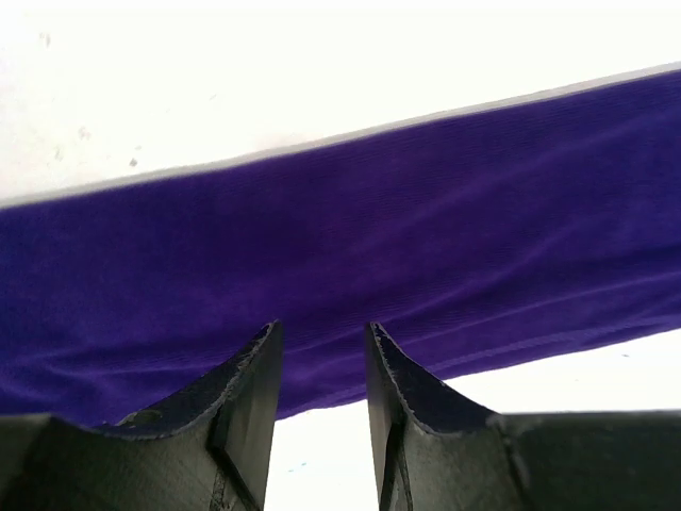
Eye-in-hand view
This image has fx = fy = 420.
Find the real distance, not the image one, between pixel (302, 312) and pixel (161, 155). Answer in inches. 3.6
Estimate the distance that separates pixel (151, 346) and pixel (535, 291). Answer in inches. 7.4
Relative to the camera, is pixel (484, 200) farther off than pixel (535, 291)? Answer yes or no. no
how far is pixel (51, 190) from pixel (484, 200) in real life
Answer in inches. 6.8
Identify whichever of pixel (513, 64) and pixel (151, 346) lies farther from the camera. pixel (151, 346)
